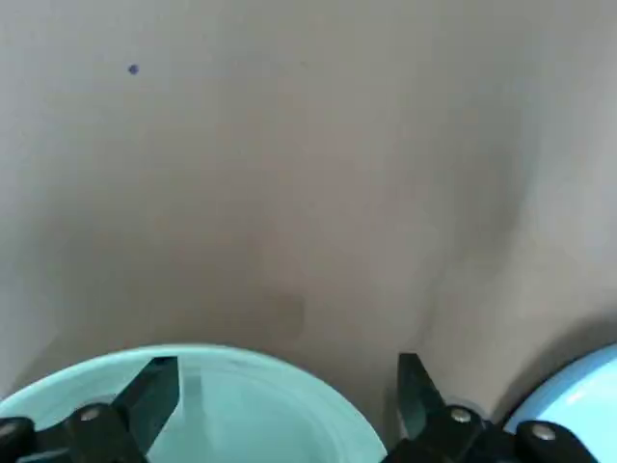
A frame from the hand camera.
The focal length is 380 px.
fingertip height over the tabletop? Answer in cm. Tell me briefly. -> I'd estimate 1.7 cm.
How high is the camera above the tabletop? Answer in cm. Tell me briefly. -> The camera is at 15.6 cm.
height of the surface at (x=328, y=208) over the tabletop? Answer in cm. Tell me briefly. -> It's 0.0 cm up.
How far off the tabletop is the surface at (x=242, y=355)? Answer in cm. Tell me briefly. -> It's 2.0 cm up.
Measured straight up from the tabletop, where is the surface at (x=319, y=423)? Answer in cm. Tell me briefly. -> It's 1.9 cm up.
